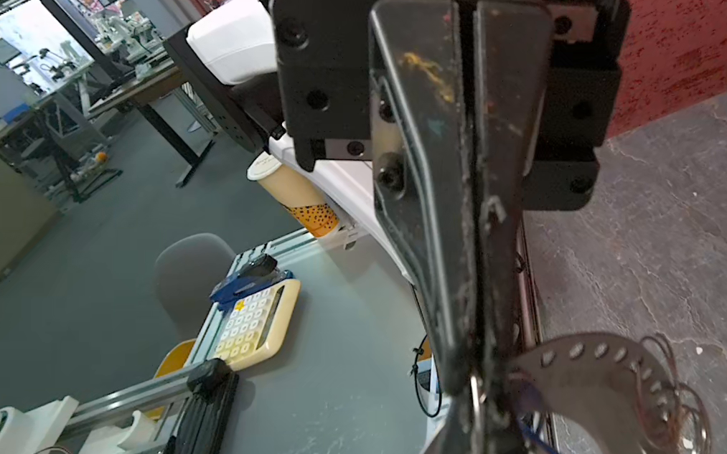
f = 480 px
### What's the range from the camera to pixel column 678, row 216? A rough figure will do.
~51 centimetres

### What's the range from the camera to pixel column 101, row 412? A rough figure will do.
~92 centimetres

### What's the range from the camera to pixel column 713, row 161? A rough figure will do.
~52 centimetres

### What's the range from the camera to pixel column 726, row 11? A rough figure will do.
~55 centimetres

### What's the range from the camera to pixel column 188, row 61? A rough figure will do.
~43 centimetres

